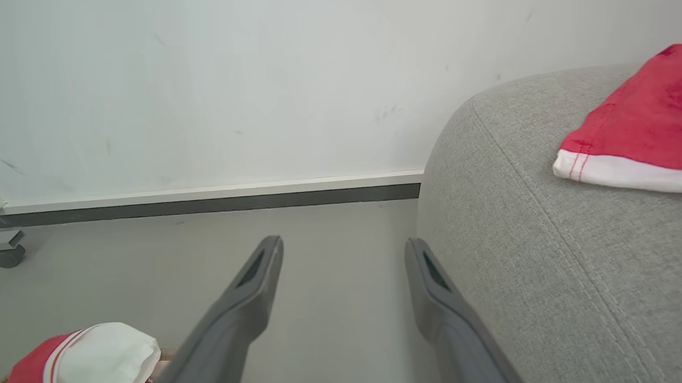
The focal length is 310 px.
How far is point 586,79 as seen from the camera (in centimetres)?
26.7

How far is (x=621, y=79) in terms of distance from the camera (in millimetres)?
249

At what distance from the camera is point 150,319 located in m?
0.525

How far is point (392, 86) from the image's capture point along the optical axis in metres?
0.557

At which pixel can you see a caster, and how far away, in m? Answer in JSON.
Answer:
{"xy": [4, 255], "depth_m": 0.651}

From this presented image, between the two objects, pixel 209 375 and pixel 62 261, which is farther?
pixel 62 261

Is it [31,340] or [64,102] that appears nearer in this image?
[31,340]

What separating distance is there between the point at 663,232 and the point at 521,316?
0.079 m

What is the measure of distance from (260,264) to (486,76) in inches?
22.19

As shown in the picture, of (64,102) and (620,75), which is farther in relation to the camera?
(64,102)

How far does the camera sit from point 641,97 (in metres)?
0.191

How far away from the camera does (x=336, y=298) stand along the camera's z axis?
1.698 feet

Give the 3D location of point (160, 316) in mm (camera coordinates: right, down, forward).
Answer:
(-319, 219, 527)

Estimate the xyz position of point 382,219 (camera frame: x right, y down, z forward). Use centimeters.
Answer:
(8.7, 6.0, 65.5)

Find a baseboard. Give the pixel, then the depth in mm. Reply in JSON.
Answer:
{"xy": [195, 201], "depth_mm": 722}

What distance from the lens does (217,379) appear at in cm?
6.0

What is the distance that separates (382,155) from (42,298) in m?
0.742

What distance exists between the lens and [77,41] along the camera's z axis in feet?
1.730

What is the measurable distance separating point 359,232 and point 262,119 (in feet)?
0.942
